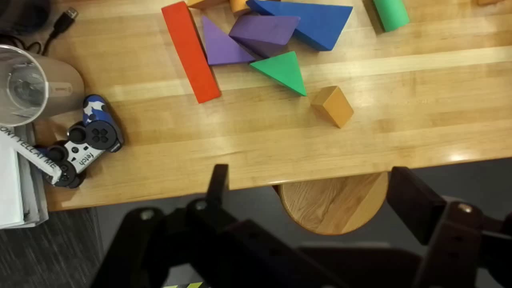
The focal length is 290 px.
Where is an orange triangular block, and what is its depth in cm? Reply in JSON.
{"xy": [337, 107], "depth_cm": 46.6}
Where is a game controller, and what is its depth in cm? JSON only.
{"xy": [80, 150], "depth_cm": 45.3}
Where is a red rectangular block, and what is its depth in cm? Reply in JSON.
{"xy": [191, 52], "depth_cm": 44.3}
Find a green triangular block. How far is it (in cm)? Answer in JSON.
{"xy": [283, 72], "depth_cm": 45.9}
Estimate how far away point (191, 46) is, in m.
0.442
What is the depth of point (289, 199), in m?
0.870
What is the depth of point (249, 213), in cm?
155.8
